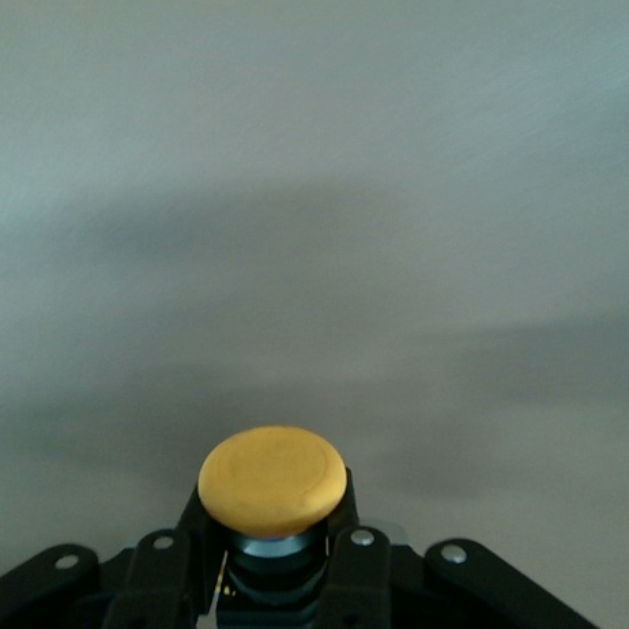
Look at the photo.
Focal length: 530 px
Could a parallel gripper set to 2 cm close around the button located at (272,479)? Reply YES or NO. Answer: NO
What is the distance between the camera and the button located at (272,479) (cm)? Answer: 14.0 cm
